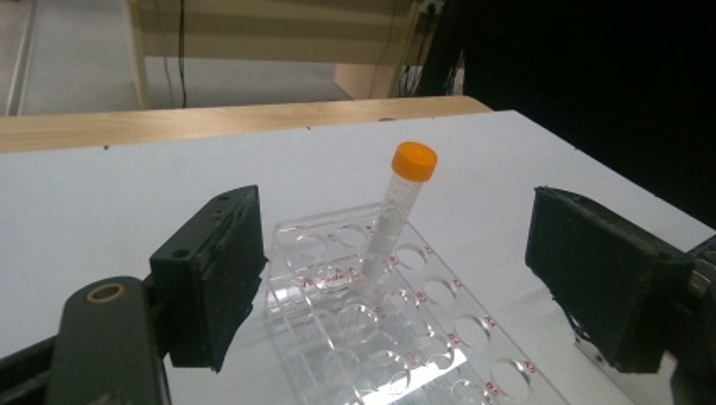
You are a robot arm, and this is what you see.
* **sensor-to-leaning tube at pixel <397, 220> distance:** 19.7 centimetres
* **the spot at pixel <215, 51> or the rack at pixel <439, 336> farther away:** the spot at pixel <215, 51>
* **the spot at pixel <591, 105> distance from lens:** 110.4 centimetres
* **distance camera to the spot at pixel <93, 130>:** 36.5 centimetres
* **the spot at pixel <174, 130> camera distance:** 39.9 centimetres
* **the spot at pixel <203, 66> camera distance:** 222.0 centimetres
* **camera depth of the spot at pixel <380, 76>:** 189.9 centimetres
